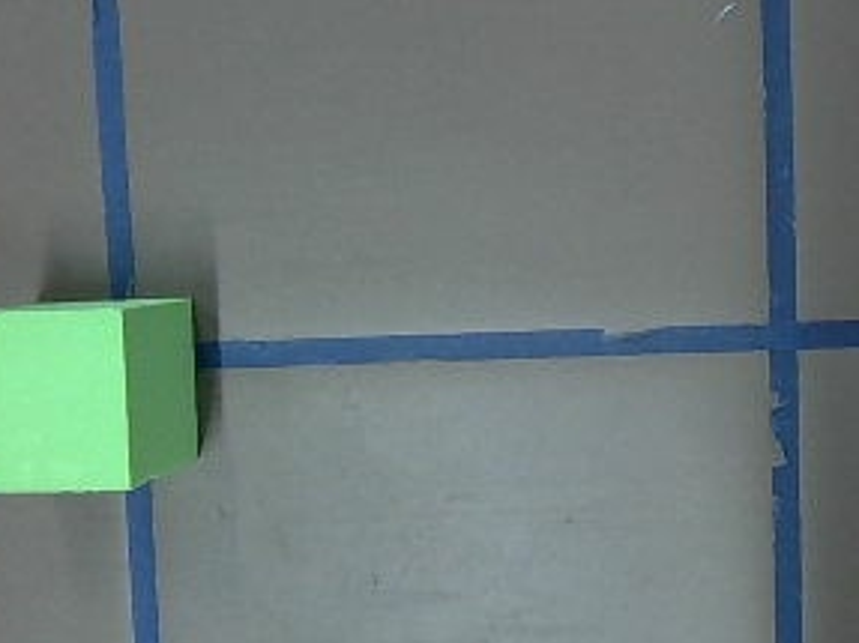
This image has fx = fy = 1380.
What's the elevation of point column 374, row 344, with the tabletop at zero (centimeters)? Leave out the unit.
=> 0.0
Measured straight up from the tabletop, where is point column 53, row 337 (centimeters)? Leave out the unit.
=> 6.5
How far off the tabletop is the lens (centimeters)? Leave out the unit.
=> 49.6
